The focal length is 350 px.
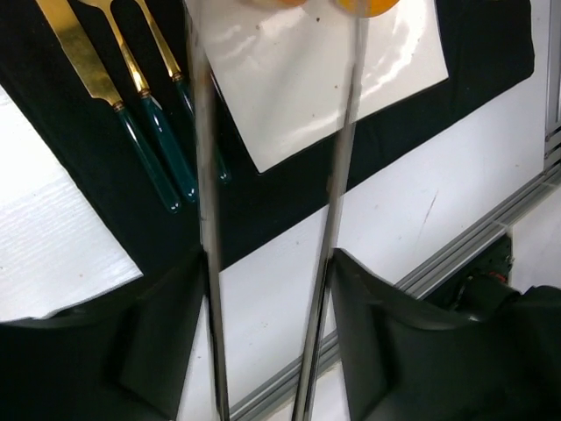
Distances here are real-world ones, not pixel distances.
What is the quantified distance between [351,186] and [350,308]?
0.807 feet

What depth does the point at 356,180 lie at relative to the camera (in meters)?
0.334

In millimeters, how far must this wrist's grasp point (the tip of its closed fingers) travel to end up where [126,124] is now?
143

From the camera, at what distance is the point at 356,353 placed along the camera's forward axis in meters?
0.093

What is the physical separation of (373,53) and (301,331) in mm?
288

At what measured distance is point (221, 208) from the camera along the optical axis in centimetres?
27.9

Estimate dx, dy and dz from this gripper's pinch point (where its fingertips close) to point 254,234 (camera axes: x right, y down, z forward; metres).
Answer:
(-0.017, 0.002, 0.153)

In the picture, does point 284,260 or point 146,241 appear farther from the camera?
point 284,260

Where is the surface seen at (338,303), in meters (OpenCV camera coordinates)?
(0.020, 0.031, 0.119)

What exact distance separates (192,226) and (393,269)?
0.858ft

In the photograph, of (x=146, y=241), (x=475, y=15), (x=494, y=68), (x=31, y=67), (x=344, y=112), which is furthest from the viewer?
(x=494, y=68)

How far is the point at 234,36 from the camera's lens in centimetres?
23.5

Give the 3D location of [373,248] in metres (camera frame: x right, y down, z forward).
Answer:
(0.106, 0.040, 0.392)

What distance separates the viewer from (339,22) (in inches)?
10.64

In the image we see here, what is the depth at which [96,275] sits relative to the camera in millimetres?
260

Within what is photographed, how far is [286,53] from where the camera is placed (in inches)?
10.15

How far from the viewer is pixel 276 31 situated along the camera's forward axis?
9.83 inches

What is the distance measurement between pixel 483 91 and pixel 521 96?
98 mm

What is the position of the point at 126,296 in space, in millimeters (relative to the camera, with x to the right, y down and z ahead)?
(-40, 21, 88)

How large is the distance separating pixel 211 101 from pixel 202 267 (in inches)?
5.75

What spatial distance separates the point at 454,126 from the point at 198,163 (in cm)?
29.7

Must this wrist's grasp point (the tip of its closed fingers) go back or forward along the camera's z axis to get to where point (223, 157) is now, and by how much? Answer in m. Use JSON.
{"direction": "forward", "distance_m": 0.116}

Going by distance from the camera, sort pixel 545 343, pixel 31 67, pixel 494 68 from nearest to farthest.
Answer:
pixel 545 343, pixel 31 67, pixel 494 68

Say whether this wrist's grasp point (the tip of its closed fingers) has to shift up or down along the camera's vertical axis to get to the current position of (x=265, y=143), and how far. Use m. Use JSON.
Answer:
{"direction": "up", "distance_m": 0.070}

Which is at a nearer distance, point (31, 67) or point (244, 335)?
point (31, 67)

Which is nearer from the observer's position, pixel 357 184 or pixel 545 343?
pixel 545 343

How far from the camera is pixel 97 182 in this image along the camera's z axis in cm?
23.1
